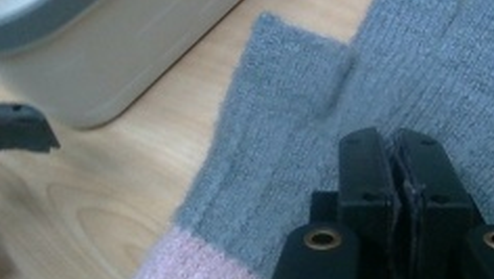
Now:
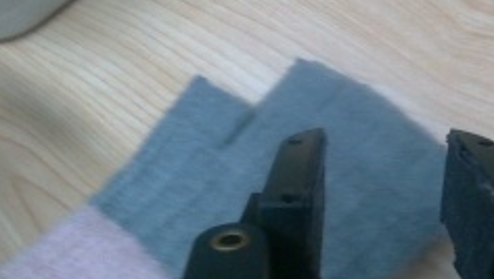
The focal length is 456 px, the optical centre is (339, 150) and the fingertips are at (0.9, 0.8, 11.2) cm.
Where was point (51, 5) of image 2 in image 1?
[134, 94]
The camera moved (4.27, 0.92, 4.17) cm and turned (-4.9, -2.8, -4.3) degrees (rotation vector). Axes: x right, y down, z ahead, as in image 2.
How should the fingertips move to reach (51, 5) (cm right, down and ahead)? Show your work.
Match in image 1: (134, 94)
Lens distortion: small
With the camera's turn undone = (134, 94) rotated by (4.9, 2.8, 4.3) degrees = (163, 41)
Parallax in x = 163 − 51 = 112 px
Pixels from centre = 163 − 339 = -176 px
Depth = (focal length × move right − pixels from centre × move ahead) / parallax = (456 × 4.27 − (-176) × 4.17) / 112 = (1947.12 − (-733.92)) / 112 = 2681.04 / 112 = 23.9 cm
Right of the camera ≈ -15.3 cm
Down from the camera ≈ -7.7 cm
From the fingertips = (right, down, depth) − fingertips = (-15.3, -7.7, 23.9) − (0.9, 0.8, 11.2) = (-16.2, -8.5, 12.7) cm
Between the fingers? no
